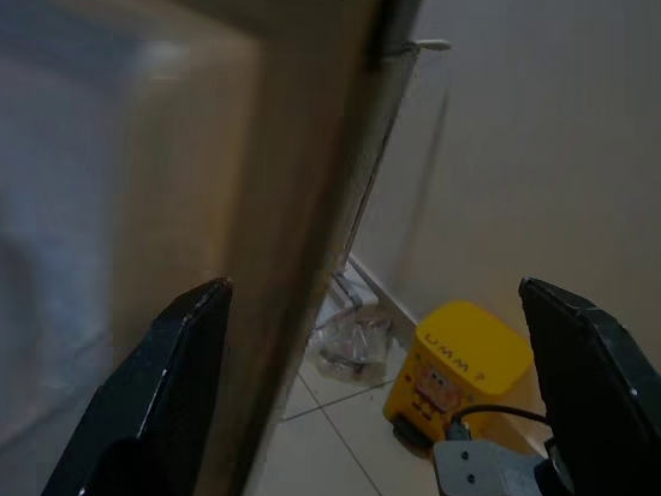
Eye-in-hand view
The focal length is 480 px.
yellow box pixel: (459, 365)
